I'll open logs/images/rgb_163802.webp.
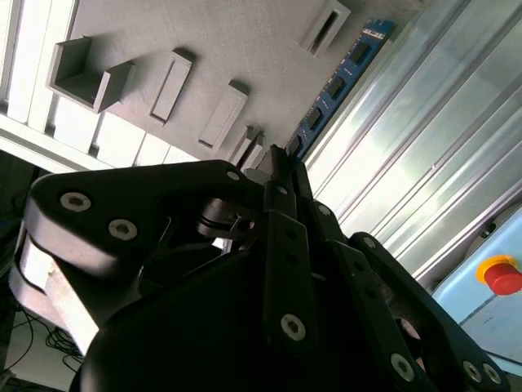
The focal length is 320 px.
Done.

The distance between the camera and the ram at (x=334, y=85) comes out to 14.9 cm.
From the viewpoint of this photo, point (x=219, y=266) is 8.0 cm away.
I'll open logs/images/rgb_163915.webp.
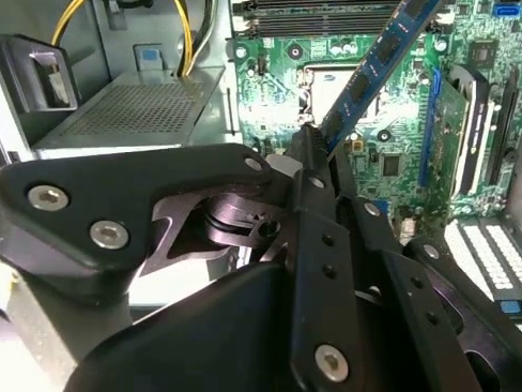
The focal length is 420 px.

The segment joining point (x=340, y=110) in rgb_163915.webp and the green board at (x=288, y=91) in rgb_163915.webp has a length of 20.2 cm.
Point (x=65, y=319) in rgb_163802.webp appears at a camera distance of 7.0 cm.
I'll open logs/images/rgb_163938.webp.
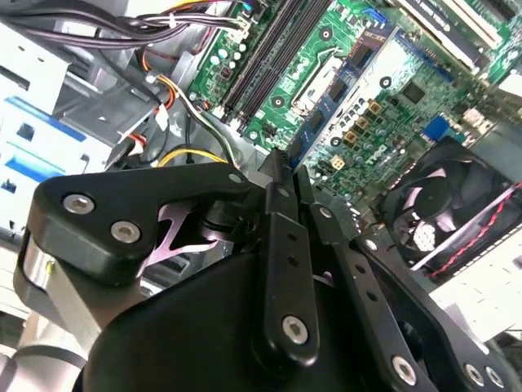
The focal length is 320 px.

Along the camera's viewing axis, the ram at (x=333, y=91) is 15.6 cm out.
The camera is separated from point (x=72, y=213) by 6.9 cm.
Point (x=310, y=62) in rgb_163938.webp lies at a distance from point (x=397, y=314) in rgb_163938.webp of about 25.9 cm.
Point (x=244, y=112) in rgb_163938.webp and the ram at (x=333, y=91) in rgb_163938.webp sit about 17.8 cm from each other.
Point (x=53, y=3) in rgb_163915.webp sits 27.8 cm from the camera.
